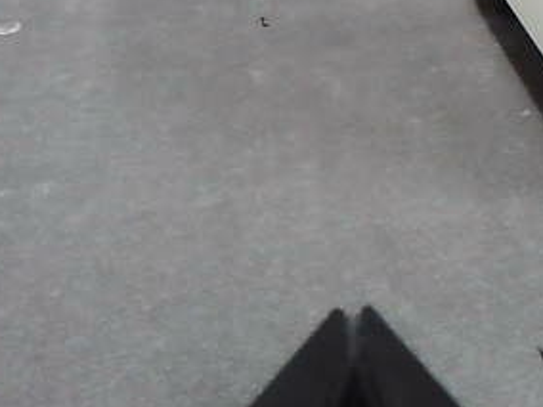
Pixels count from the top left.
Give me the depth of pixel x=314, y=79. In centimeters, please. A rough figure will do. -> 41 centimeters
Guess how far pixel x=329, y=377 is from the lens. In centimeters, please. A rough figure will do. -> 10 centimeters
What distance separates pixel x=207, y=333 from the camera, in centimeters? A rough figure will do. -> 29 centimeters
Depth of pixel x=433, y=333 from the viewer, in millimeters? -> 280 millimeters
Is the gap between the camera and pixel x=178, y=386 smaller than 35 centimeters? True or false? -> True
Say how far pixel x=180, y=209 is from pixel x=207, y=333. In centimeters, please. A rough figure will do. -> 7 centimeters
